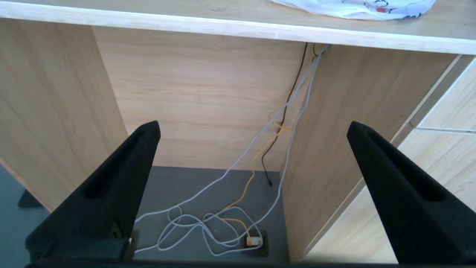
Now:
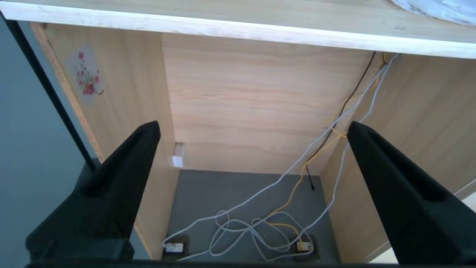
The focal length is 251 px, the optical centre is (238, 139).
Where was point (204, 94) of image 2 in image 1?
[147, 89]
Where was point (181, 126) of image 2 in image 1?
[131, 122]
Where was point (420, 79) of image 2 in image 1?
[340, 70]
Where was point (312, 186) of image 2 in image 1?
[269, 182]
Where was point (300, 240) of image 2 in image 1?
[248, 234]
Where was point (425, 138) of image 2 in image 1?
[342, 129]
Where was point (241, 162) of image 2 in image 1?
[198, 158]
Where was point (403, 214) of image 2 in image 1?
on the gripper
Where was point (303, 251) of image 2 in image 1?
[251, 246]
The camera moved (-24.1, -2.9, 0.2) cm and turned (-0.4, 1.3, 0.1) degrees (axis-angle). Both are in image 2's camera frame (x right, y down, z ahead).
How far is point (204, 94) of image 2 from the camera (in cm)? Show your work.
Match in image 1: (147, 89)
Lens distortion: small
Corrected for the turn = (147, 89) rotated by (0.4, -1.3, -0.1) degrees = (140, 87)
Shift in x = 140 - 204 = -64 px
Pixels from centre = 140 - 238 = -98 px
Depth = (focal length * move right - pixels from centre * move ahead) / shift = (251 * (-24.1) - (-98) * 0.2) / (-64) = (-6049.1 - (-19.6)) / (-64) = -6029.5 / (-64) = 94.2 cm
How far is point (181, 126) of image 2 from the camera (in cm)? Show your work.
Match in image 1: (131, 122)
Lens distortion: small
Corrected for the turn = (131, 122) rotated by (0.4, -1.3, -0.1) degrees = (124, 120)
Shift in x = 124 - 181 = -57 px
Pixels from centre = 124 - 238 = -114 px
Depth = (focal length * move right - pixels from centre * move ahead) / shift = (251 * (-24.1) - (-114) * 0.2) / (-57) = (-6049.1 - (-22.8)) / (-57) = -6026.3 / (-57) = 105.7 cm
